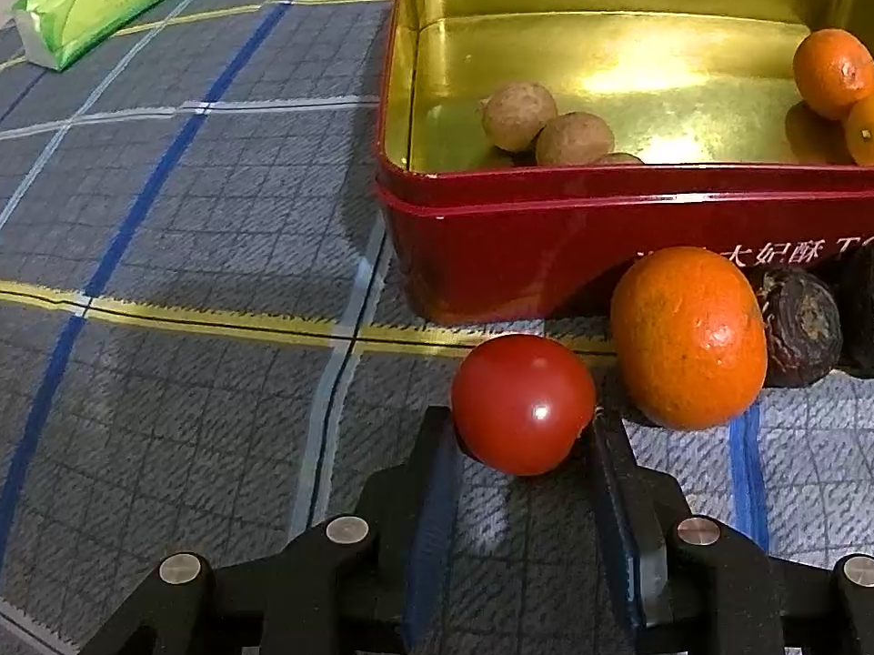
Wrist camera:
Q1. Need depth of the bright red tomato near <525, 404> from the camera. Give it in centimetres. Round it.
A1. 11

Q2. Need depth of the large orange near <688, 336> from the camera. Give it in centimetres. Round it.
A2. 11

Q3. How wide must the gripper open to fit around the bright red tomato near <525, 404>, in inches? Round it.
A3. 1

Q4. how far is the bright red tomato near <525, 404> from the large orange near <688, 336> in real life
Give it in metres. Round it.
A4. 0.04

